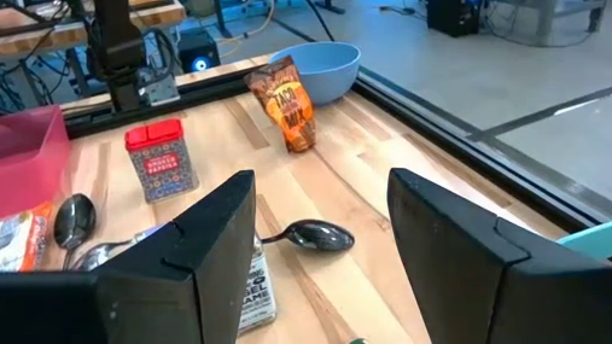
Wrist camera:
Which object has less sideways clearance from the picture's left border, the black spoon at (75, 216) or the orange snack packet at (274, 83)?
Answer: the black spoon
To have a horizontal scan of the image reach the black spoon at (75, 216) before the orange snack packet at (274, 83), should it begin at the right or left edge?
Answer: left
